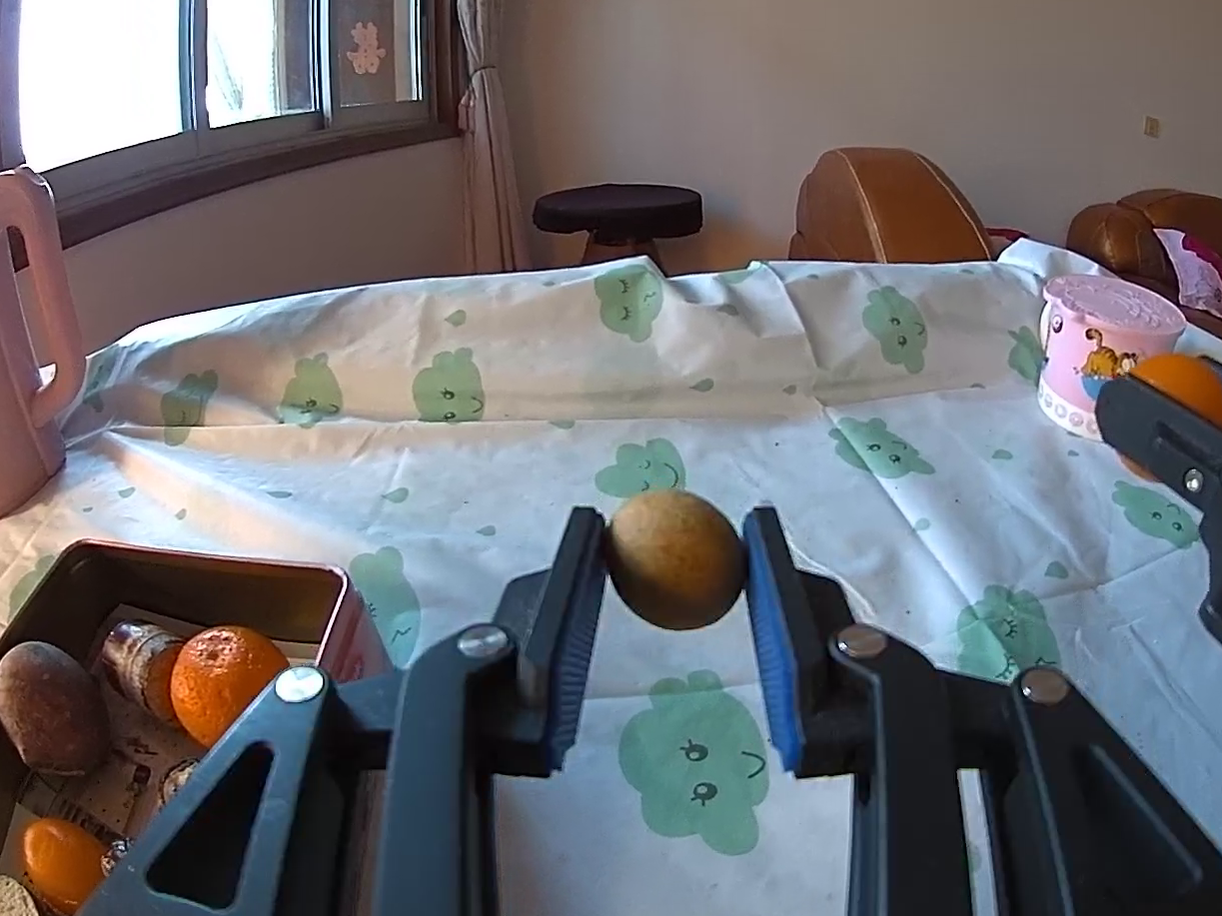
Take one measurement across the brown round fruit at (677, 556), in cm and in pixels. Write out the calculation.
Real size ~ 2.7 cm
Edges: (677, 488), (677, 630)
Size in pixels = 630 - 488 = 142 px
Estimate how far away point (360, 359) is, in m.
0.339
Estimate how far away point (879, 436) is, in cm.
32.6
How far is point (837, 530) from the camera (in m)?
0.255
